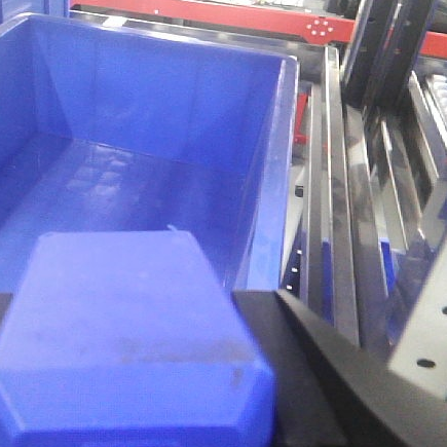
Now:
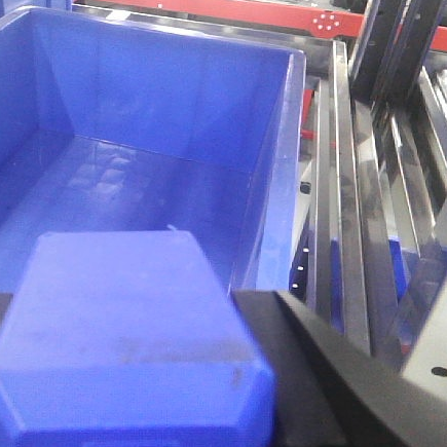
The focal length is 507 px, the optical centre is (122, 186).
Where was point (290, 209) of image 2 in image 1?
[281, 208]
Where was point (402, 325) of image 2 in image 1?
[389, 320]
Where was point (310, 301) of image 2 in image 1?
[303, 299]
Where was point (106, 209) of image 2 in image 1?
[103, 210]
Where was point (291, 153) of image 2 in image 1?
[282, 155]
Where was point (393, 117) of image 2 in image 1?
[383, 121]
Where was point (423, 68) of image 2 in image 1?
[413, 73]
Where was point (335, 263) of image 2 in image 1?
[326, 262]
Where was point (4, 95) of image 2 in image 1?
[4, 99]
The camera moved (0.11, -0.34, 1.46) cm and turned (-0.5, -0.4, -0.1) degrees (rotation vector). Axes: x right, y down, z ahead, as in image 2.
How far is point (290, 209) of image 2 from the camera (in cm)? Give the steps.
Match in image 1: (281, 208)
Lens distortion: small
With the camera's turn undone = (281, 208) rotated by (0.5, 0.4, 0.1) degrees = (285, 204)
Disparity in x = 285 - 290 = -5 px, too small to triangulate
Depth by eye ≈ 33.8 cm
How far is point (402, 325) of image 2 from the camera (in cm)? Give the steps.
Match in image 1: (389, 320)
Lens distortion: small
With the camera's turn undone = (389, 320) rotated by (0.5, 0.4, 0.1) degrees = (393, 316)
Disparity in x = 393 - 402 = -9 px, too small to triangulate
Depth by eye ≈ 37.6 cm
